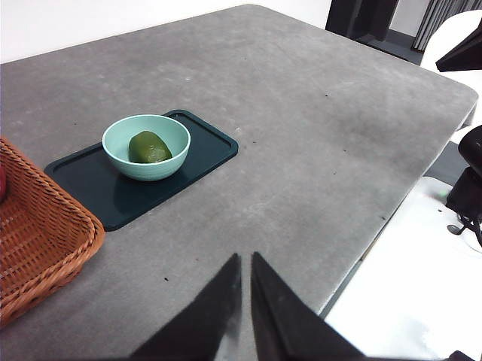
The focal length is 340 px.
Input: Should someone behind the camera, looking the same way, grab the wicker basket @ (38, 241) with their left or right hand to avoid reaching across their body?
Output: left
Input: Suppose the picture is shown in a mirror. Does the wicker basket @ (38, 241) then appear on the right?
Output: yes
